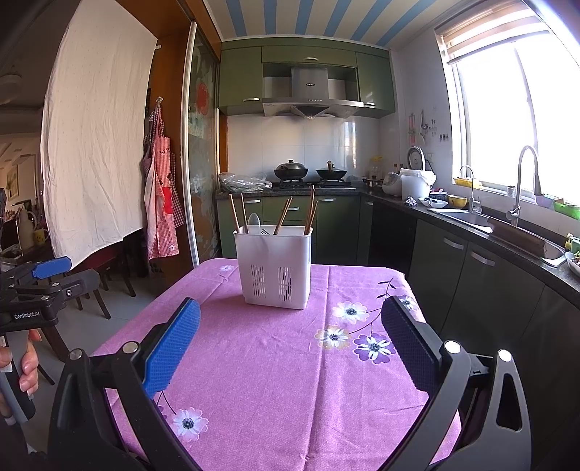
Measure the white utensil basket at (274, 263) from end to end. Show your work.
True size ~ 16.3 cm
Opposite edges: (270, 305), (273, 225)
Size in pixels = sqrt((273 - 270)**2 + (305 - 225)**2) = 80 px
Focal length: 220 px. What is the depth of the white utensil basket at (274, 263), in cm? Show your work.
Distance from the camera = focal length * true size / size in pixels = 220 * 16.3 / 80 = 44.8 cm
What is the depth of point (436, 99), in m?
1.246
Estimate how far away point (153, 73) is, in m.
1.021
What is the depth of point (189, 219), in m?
1.306
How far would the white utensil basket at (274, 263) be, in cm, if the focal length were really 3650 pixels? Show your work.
Distance from the camera = focal length * true size / size in pixels = 3650 * 16.3 / 80 = 743.7 cm
